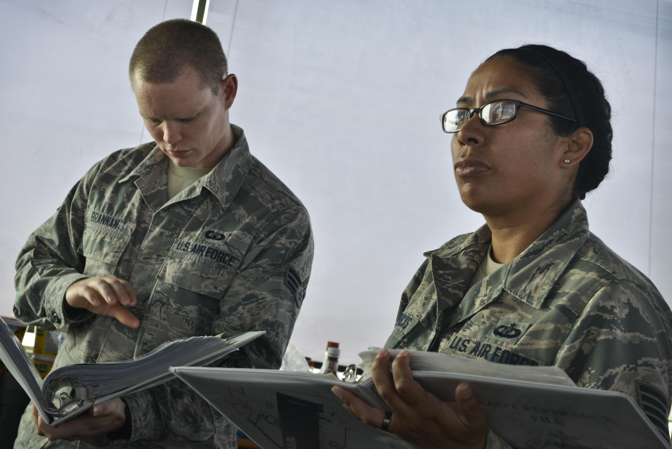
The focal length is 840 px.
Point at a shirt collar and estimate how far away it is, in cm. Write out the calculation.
Location: (516, 272)
Edges: (434, 282), (587, 237)
Size in pixels = √((587 − 434)² + (282 − 237)²) = 159 px
True size ≈ 21.6 cm
Distance from the camera = focal length × true size / size in pixels = 840 × 21.6 / 159 = 114.1 cm
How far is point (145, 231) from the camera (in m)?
1.520
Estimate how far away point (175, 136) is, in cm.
145.8
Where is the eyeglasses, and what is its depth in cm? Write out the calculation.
Location: (488, 114)
Edges: (439, 118), (572, 118)
Size in pixels = 572 − 439 = 133 px
True size ≈ 18.6 cm
Distance from the camera = focal length × true size / size in pixels = 840 × 18.6 / 133 = 117.5 cm
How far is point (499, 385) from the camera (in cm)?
82.8
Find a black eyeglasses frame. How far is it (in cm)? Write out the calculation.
Location: (494, 124)
Edges: (438, 117), (574, 119)
Size in pixels = √((574 − 438)² + (119 − 117)²) = 136 px
True size ≈ 18.8 cm
Distance from the camera = focal length × true size / size in pixels = 840 × 18.8 / 136 = 116.1 cm
